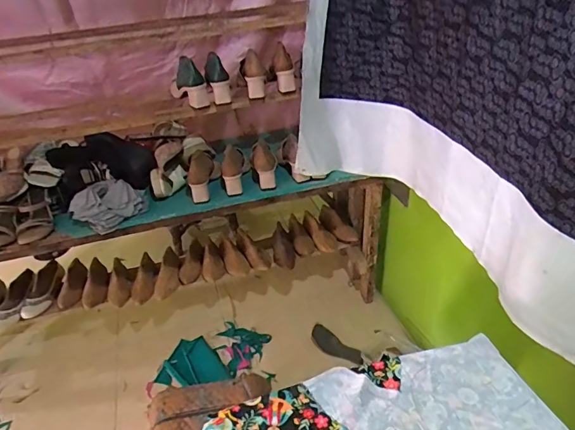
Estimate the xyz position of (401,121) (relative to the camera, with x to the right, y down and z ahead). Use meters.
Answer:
(0.315, -0.261, 1.234)

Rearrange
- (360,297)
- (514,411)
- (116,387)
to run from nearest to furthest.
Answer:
1. (514,411)
2. (116,387)
3. (360,297)

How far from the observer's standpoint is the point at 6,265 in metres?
1.492

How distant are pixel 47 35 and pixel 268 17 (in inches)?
24.55

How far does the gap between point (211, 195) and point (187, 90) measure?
0.299m

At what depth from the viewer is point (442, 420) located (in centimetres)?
61.3

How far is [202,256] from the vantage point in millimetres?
1593

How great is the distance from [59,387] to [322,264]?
1.029 metres

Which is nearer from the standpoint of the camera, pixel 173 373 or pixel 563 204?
pixel 563 204

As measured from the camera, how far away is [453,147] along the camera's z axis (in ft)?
3.447

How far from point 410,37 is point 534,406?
0.881 metres

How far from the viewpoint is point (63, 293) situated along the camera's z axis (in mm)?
1530

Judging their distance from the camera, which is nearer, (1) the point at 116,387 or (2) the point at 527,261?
(2) the point at 527,261

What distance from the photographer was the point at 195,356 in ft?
5.111

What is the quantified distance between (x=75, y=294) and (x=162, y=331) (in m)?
0.371

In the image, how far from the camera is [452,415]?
0.620 meters

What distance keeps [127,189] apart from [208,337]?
619mm

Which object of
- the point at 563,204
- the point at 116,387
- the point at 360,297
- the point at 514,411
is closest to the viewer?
the point at 514,411

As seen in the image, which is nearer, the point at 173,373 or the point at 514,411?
the point at 514,411

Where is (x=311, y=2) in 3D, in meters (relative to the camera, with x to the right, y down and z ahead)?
(0.060, -0.524, 1.097)

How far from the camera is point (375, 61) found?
1.221 metres

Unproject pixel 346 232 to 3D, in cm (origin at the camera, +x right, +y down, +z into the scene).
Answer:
(21.8, 6.4, 163.4)

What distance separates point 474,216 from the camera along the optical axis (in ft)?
3.283
